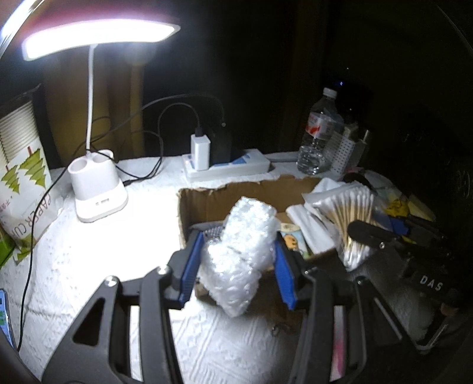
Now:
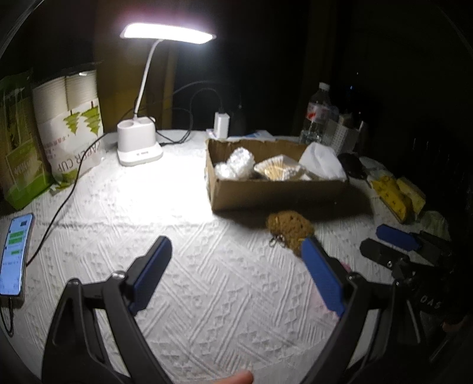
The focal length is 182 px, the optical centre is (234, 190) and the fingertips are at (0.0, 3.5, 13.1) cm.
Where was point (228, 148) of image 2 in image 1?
[210, 197]
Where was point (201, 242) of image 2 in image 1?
[187, 344]
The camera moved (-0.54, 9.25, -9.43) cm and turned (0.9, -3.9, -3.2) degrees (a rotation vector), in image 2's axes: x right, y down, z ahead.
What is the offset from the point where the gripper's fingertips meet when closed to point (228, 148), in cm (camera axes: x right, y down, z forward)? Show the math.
Same point in image 1: (210, 197)
Lens distortion: small
With the camera's turn undone = (210, 197) rotated by (-0.9, 3.9, 3.2) degrees = (222, 199)
Parallax in y = 199 − 148 = 51 px
Pixels from centre = 199 − 190 = 9 px
Depth = (focal length × move down − pixels from centre × move ahead) / parallax = (182 × 9.25 − 9 × (-9.43)) / 51 = (1683.5 − (-84.87)) / 51 = 1768.37 / 51 = 34.7 cm
Right of the camera ≈ -1.2 cm
Down from the camera ≈ -8.2 cm
Offset = (right, down, depth) − fingertips = (-1.2, -8.2, 34.7) − (0.0, 3.5, 13.1) = (-1.2, -11.7, 21.6) cm
Would the fingertips close on that exact spot? no
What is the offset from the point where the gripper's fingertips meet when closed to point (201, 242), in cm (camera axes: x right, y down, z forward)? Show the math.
Same point in image 1: (187, 344)
Lens distortion: too large to triangulate
Estimated depth ≈ 23.0 cm
Right of the camera ≈ -4.4 cm
Down from the camera ≈ 6.9 cm
Offset = (right, down, depth) − fingertips = (-4.4, 6.9, 23.0) − (0.0, 3.5, 13.1) = (-4.4, 3.4, 9.9) cm
Would the fingertips close on that exact spot? no
